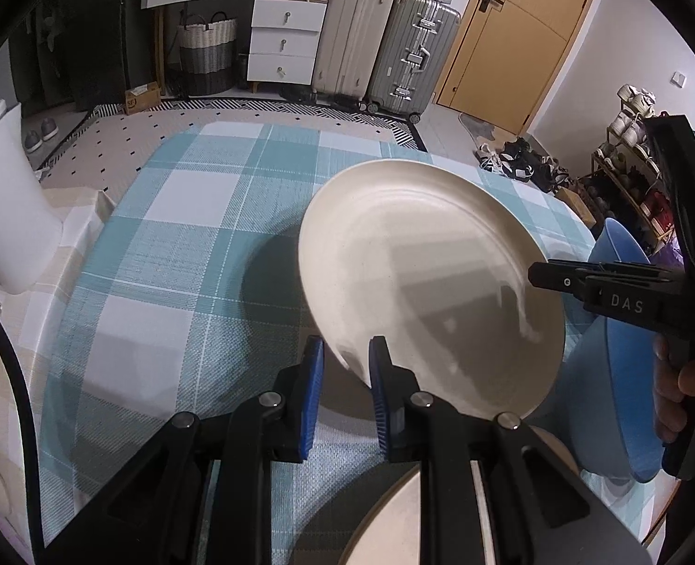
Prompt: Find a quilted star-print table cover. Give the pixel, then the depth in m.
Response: No quilted star-print table cover in view.

Prompt: For the matte ceramic plate at <428, 280> and point <198, 96>, whose distance to the camera is larger?
Response: Point <198, 96>.

